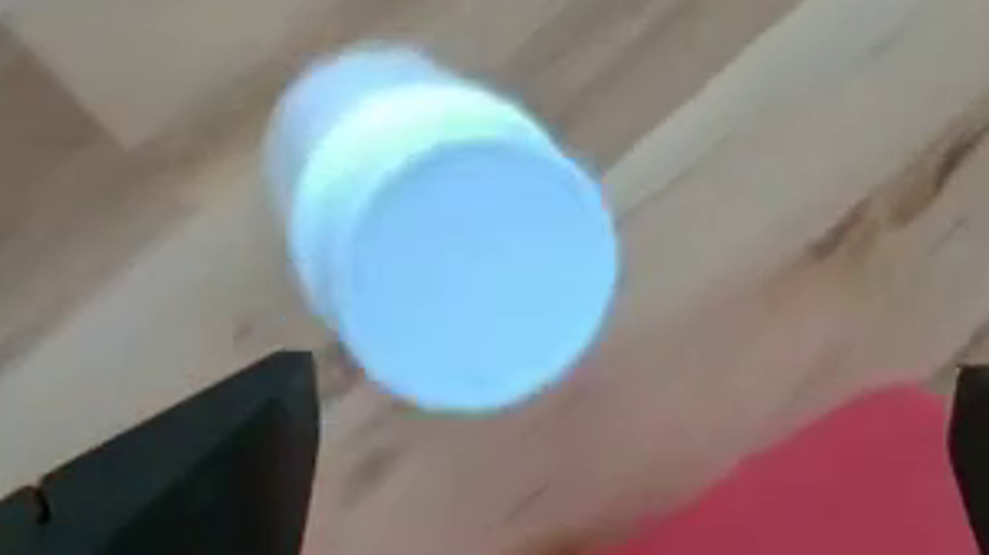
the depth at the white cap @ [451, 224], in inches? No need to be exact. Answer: Somewhere near 5 in.
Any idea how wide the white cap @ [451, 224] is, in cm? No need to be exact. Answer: That'd be about 3 cm.
